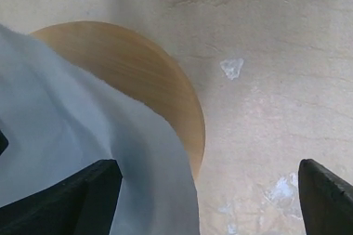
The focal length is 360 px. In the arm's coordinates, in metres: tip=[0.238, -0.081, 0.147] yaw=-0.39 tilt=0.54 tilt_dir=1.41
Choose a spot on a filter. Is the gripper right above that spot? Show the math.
Filter: pixel (45, 152)
Going straight down, the gripper lands at: (236, 89)
Gap right in the picture ≈ -0.057 m
Gap up in the picture ≈ 0.011 m (as if seen from straight overhead; perspective puts the point's pixel below the landing spot)
Picture right, in the arm's axes = (cos(yaw), sin(yaw)) = (cos(-0.39), sin(-0.39)) = (0.925, -0.380)
Picture up, in the arm's axes = (-sin(yaw), cos(yaw)) = (0.380, 0.925)
Move = gap right × picture right + gap up × picture up = -0.057 × (0.925, -0.380) + 0.011 × (0.380, 0.925) = (-0.049, 0.032) m
Goal = tip + move = (0.238, -0.081) + (-0.049, 0.032) = (0.189, -0.049) m
Length of the move = √((-0.049)² + 0.032²) = 0.059 m
Lined up (within 0.02 m)? 0.059 ≥ 0.02, so no
